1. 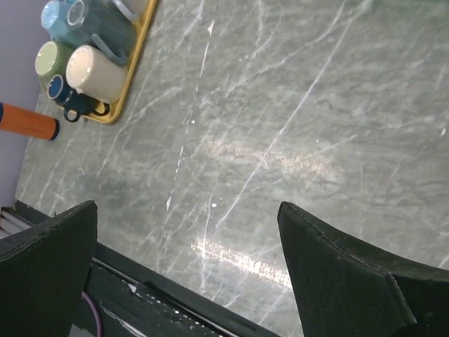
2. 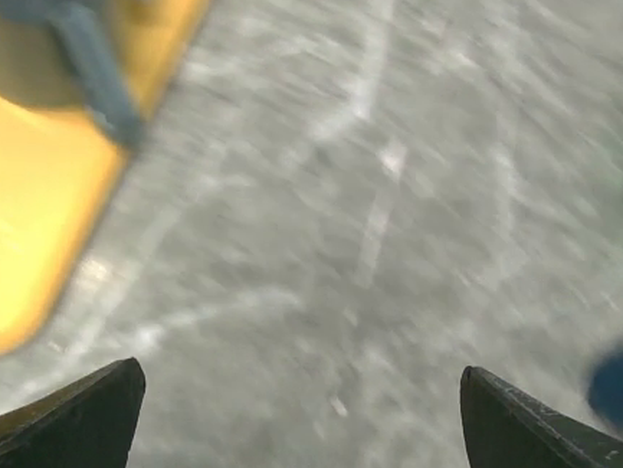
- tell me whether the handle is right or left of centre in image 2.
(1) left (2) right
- 1
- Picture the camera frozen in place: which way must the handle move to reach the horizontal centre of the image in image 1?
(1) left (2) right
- 2
